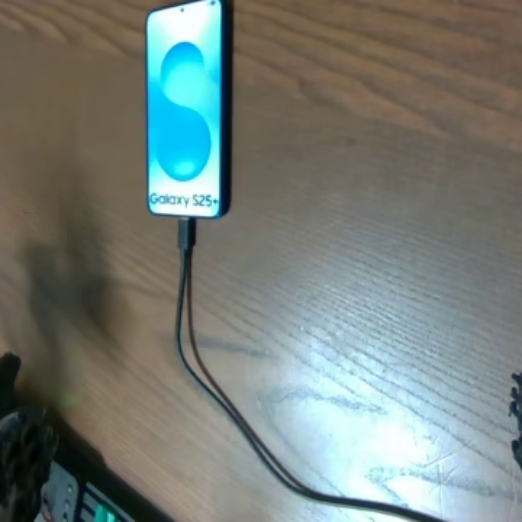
The fingertips would come level with the phone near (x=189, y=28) after a forward move of 30.8 cm.
Judging by the wrist camera, the tool tip reaches alignment with the phone by moving up.
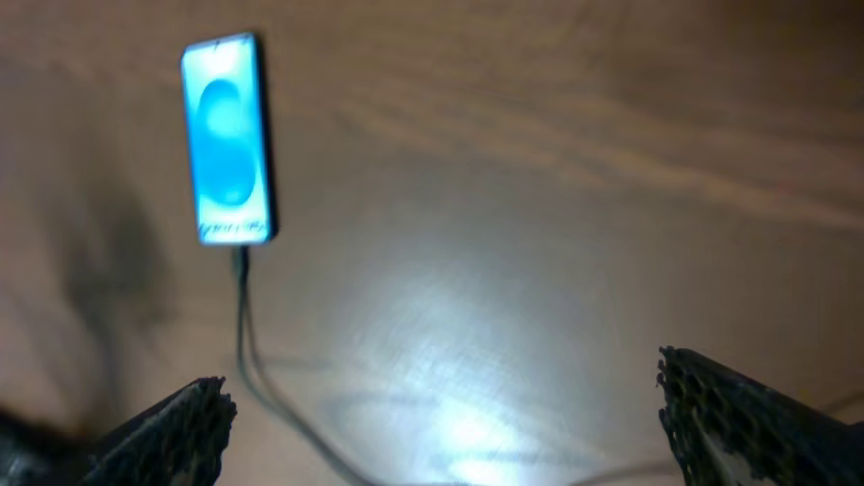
The fingertips would come level with the phone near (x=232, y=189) after a forward move of 25.9 cm.
